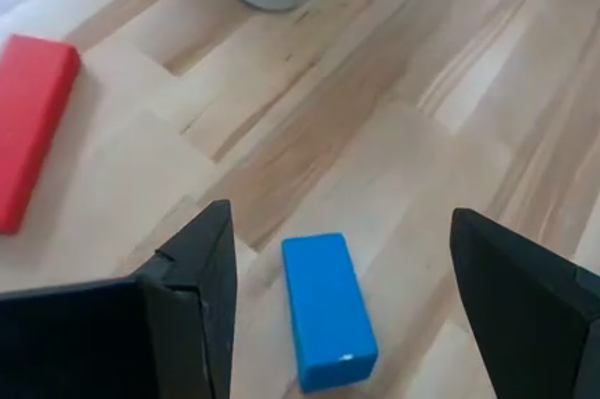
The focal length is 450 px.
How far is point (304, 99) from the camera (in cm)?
24.6
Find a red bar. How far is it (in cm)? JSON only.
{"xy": [3, 131], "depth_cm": 19.1}
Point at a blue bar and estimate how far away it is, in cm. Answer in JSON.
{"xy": [327, 310], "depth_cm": 18.6}
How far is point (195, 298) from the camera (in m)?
0.063
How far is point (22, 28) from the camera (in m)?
0.228
